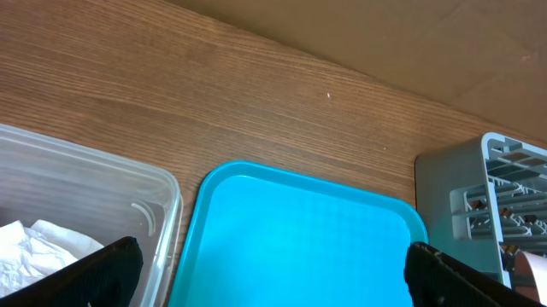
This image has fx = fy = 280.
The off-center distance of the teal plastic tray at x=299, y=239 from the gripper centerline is 3 centimeters to the right.
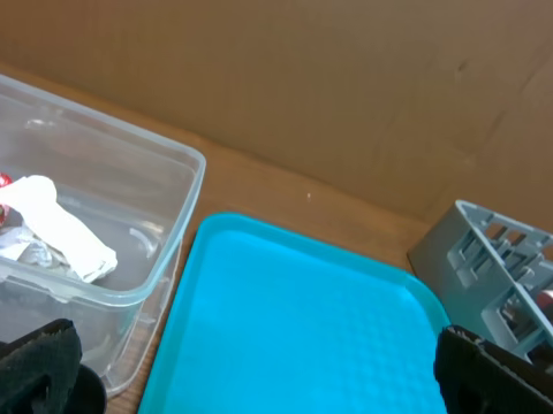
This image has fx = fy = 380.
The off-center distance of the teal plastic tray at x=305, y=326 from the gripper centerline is 5 centimeters to the right.
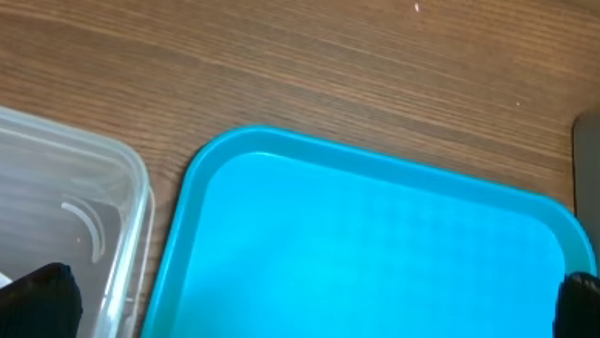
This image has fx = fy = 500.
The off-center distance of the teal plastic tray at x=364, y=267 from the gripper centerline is 3 centimeters to the right.
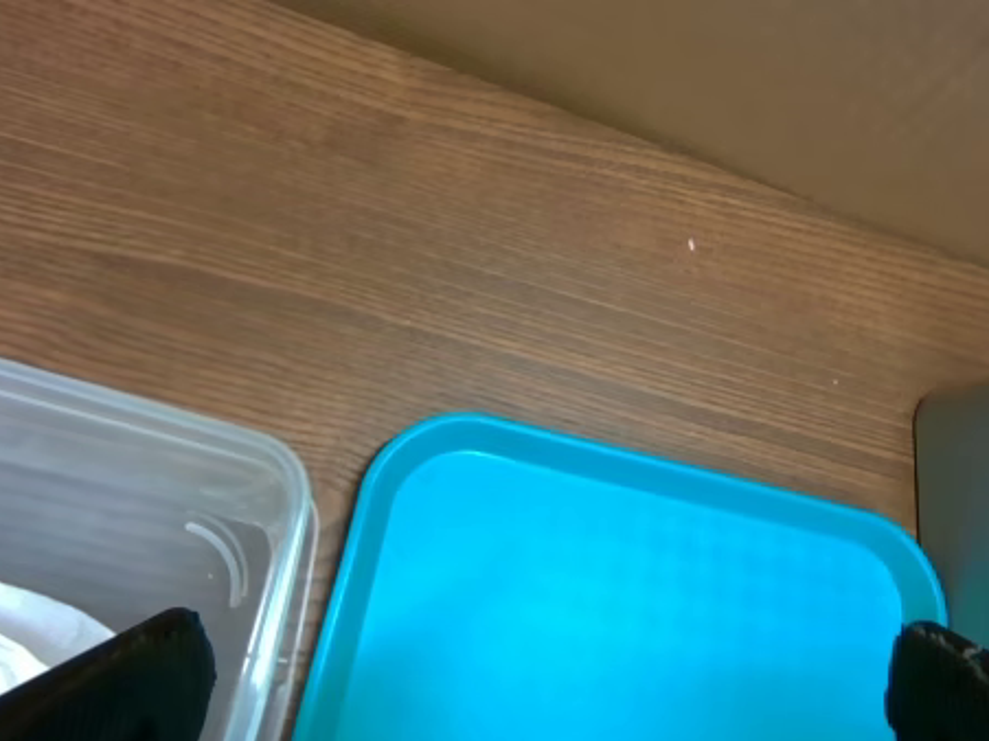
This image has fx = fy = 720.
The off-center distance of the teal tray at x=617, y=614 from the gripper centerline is 3 centimeters to the right.
